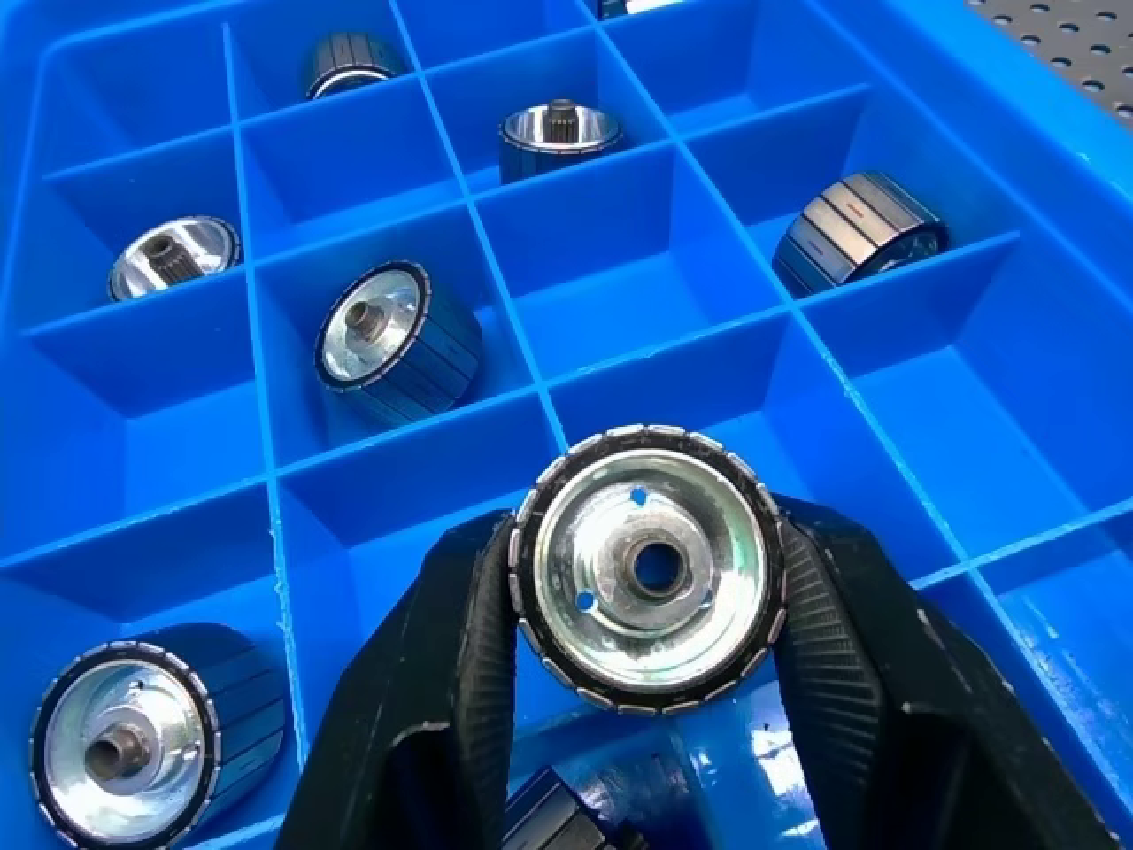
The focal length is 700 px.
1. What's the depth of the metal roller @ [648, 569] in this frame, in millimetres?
97 millimetres
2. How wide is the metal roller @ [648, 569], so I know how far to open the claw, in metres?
0.037 metres
